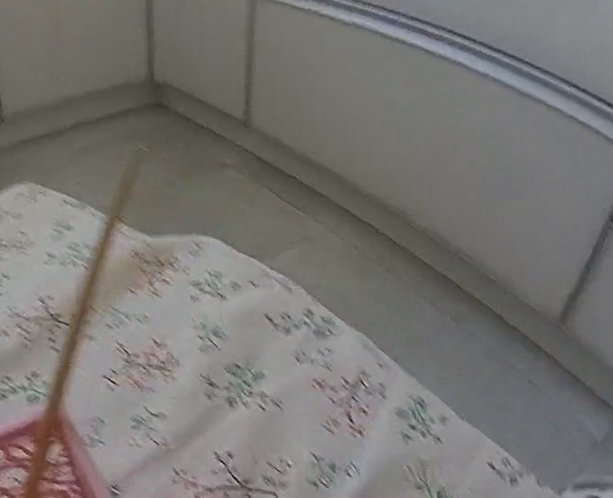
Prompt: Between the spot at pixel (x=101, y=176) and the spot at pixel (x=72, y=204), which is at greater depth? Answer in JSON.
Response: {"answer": "spot at pixel (x=101, y=176)"}

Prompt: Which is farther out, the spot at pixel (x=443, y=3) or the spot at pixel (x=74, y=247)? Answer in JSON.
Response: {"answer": "spot at pixel (x=443, y=3)"}

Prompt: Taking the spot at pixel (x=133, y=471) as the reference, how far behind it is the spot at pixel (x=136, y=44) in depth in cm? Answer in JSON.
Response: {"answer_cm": 99.9}

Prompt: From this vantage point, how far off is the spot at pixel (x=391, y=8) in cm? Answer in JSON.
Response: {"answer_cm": 81.0}

